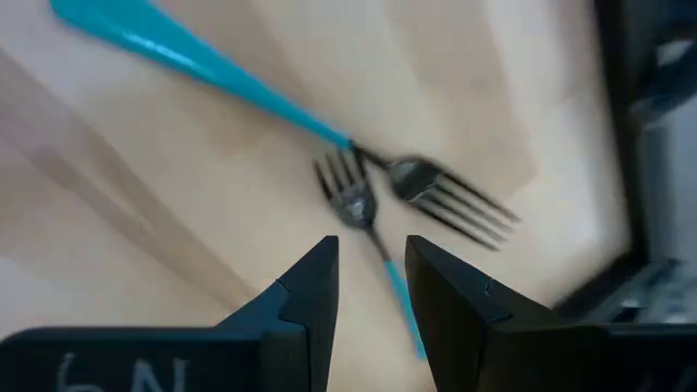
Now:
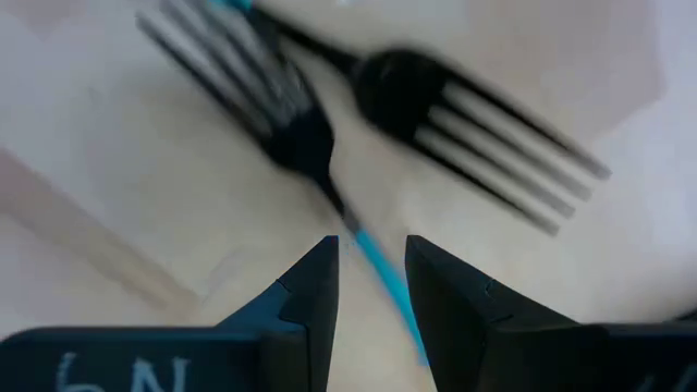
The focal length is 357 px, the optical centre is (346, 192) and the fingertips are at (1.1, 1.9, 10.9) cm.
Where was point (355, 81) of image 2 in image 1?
[390, 174]
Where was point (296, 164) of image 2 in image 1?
[355, 223]
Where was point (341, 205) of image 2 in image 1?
[378, 246]
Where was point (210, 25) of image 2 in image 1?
[338, 156]
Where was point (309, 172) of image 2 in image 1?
[362, 227]
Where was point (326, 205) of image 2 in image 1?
[370, 246]
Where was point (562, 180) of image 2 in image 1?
[498, 224]
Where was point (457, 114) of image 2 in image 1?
[443, 191]
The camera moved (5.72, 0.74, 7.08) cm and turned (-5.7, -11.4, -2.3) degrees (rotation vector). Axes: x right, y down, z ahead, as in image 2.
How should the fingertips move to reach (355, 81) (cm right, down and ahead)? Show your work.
Same point in image 1: (390, 174)
Lens distortion: small
Without the rotation = (390, 174) rotated by (5.7, 11.4, 2.3) degrees = (467, 140)
Disparity in x = 467 - 355 = 112 px
Pixels from centre = 467 - 346 = 121 px
Depth = (focal length * move right - pixels from centre * move ahead) / disparity = (357 * 5.72 - 121 * 7.08) / 112 = (2042.04 - 856.68) / 112 = 1185.36 / 112 = 10.6 cm
Right of the camera = (x - centre x) * depth / focal length = (355 - 346) * 10.6 / 357 = 0.3 cm
Down from the camera = (y - centre y) * depth / focal length = (81 - 192) * 10.6 / 357 = -3.3 cm
From the fingertips = (right, down, depth) - fingertips = (0.3, -3.3, 10.6) - (1.1, 1.9, 10.9) = (-0.8, -5.2, -0.3) cm
If I closed now, would that point be between the fingertips? no
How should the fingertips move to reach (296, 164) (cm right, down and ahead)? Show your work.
Same point in image 1: (355, 223)
Lens distortion: small
Without the rotation = (355, 223) rotated by (5.7, 11.4, 2.3) degrees = (427, 189)
Disparity in x = 427 - 296 = 131 px
Pixels from centre = 427 - 346 = 81 px
Depth = (focal length * move right - pixels from centre * move ahead) / disparity = (357 * 5.72 - 81 * 7.08) / 131 = (2042.04 - 573.48) / 131 = 1468.56 / 131 = 11.2 cm
Right of the camera = (x - centre x) * depth / focal length = (296 - 346) * 11.2 / 357 = -1.6 cm
Down from the camera = (y - centre y) * depth / focal length = (164 - 192) * 11.2 / 357 = -0.9 cm
From the fingertips = (right, down, depth) - fingertips = (-1.6, -0.9, 11.2) - (1.1, 1.9, 10.9) = (-2.7, -2.8, 0.3) cm
If I closed now, would that point be between the fingertips? no
